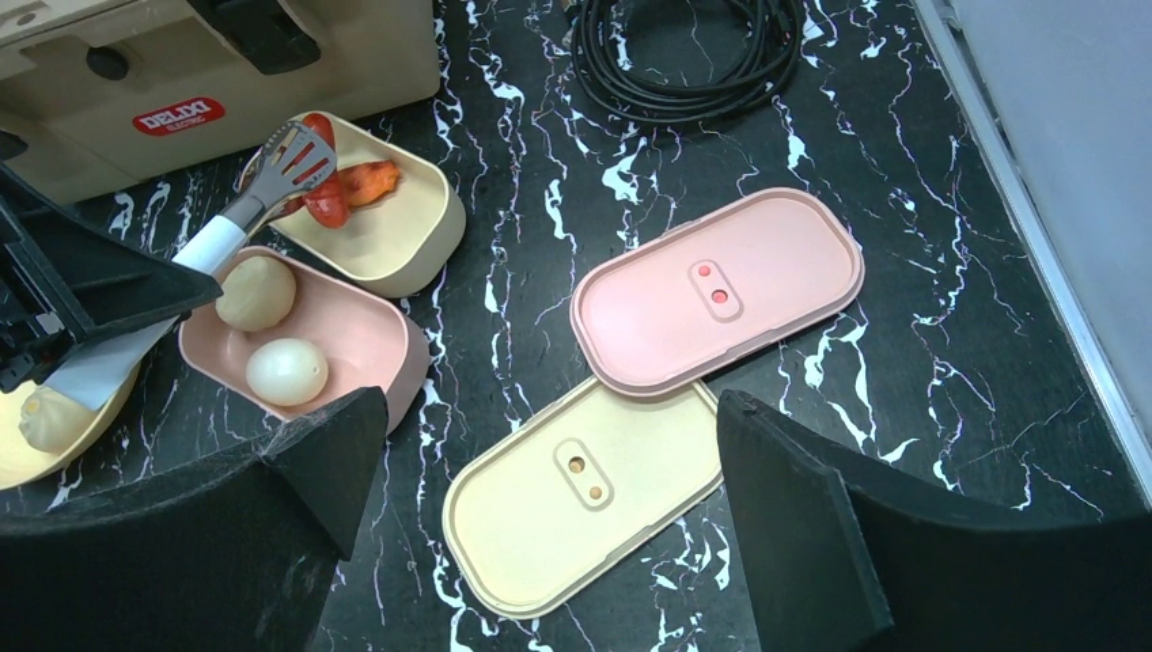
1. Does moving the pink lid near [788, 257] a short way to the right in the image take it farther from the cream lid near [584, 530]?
Yes
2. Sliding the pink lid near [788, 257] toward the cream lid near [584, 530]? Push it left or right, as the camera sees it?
Left
